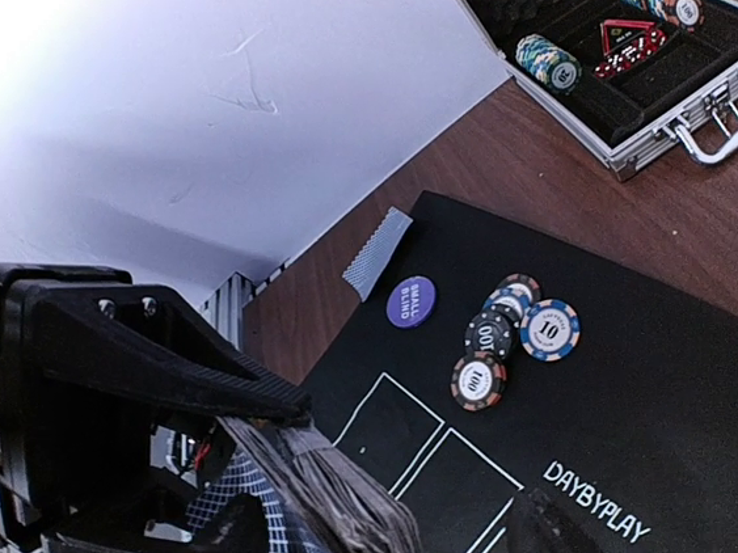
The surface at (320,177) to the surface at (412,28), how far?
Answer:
distance from the surface at (320,177) to the surface at (412,28) is roughly 0.216 m
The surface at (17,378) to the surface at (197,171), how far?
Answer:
distance from the surface at (17,378) to the surface at (197,171) is roughly 0.463 m
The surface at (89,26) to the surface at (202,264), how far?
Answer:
distance from the surface at (89,26) to the surface at (202,264) is roughly 0.358 m
